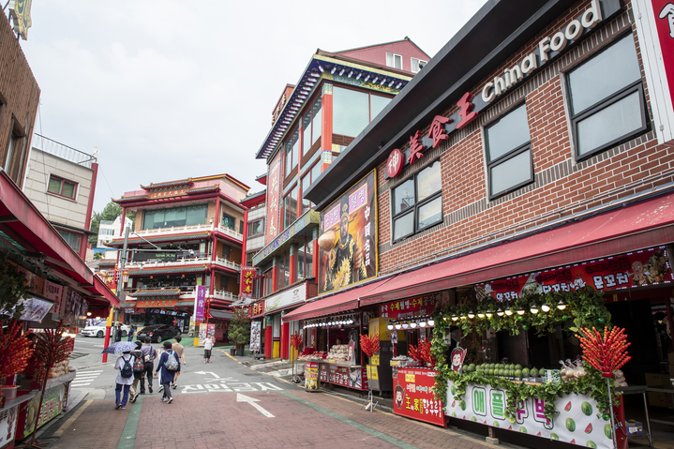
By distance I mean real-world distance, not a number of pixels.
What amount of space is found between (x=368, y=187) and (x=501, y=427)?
9089 mm

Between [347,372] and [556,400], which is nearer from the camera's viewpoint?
[556,400]

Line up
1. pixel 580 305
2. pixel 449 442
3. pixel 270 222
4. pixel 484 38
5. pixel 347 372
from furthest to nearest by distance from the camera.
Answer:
pixel 270 222, pixel 347 372, pixel 484 38, pixel 449 442, pixel 580 305

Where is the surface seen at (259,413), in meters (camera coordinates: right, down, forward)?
(-1.89, 4.61, 10.35)

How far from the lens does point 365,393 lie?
13719 mm

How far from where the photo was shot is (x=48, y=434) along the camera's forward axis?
26.9 ft

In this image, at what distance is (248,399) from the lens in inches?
493

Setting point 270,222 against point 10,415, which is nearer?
point 10,415

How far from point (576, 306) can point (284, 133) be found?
84.3ft

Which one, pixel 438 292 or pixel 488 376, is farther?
pixel 438 292

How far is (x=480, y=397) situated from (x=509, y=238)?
2.99 m

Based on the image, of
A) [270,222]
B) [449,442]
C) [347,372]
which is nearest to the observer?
[449,442]

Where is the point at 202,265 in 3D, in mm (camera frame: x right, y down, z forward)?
(-14480, 4455, 45969)

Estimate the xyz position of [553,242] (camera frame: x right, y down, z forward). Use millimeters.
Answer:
(3214, 264, 6316)

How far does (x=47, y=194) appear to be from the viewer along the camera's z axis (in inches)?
862

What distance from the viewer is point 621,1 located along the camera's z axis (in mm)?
6512

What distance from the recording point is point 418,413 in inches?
366

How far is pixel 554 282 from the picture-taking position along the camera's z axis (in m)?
7.15

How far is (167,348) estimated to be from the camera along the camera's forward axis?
12.5 m

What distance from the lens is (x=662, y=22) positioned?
17.1ft

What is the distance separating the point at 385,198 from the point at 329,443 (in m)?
7.92

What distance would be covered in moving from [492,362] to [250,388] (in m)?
9.29

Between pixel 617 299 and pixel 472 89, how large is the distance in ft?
18.4
